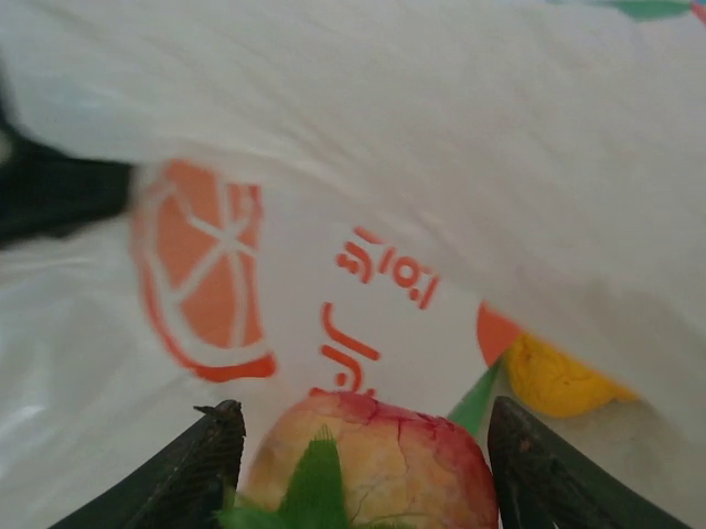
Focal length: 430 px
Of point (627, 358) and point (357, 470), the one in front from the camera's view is point (357, 470).
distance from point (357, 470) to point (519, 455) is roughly 2.9 cm
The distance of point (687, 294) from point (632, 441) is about 10.3 cm.
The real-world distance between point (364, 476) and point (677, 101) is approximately 40.8 cm.
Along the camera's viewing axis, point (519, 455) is 7.7 cm out.
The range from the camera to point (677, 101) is 34.3 cm.
